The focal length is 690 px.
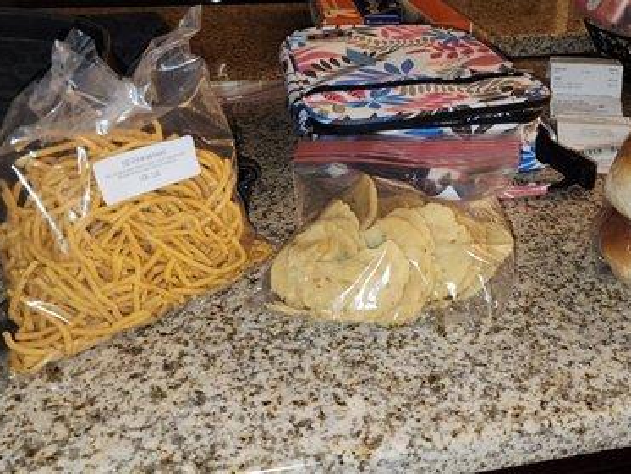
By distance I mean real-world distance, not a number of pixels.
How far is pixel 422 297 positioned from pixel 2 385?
316 millimetres

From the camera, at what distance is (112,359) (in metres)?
0.54

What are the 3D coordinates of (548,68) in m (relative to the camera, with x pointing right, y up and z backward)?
(0.33, 0.24, -0.95)

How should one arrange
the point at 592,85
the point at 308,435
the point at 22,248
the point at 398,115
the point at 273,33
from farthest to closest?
the point at 273,33 > the point at 592,85 > the point at 398,115 > the point at 22,248 > the point at 308,435

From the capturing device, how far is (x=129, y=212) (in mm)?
548

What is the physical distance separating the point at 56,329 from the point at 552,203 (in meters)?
0.49

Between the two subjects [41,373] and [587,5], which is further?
[587,5]

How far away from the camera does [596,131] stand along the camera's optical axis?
0.81m

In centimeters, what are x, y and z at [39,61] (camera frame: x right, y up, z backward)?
(-26, 17, -70)

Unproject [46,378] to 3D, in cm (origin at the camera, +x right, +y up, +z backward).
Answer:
(-20, -10, -53)

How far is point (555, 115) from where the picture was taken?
84 centimetres

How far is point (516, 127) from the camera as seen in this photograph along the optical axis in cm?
69

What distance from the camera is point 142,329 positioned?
22.4 inches

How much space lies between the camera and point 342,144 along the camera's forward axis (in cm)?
68

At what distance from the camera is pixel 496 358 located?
52 cm

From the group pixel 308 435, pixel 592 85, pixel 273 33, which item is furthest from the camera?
pixel 273 33

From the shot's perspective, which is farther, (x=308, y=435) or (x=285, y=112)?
(x=285, y=112)

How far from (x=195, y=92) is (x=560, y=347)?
0.37 meters

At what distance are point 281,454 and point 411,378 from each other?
111mm

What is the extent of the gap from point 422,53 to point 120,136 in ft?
1.20

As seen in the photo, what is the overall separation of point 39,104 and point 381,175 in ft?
1.00

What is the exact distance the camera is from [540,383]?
1.62 ft

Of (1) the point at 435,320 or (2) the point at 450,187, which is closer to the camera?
(1) the point at 435,320
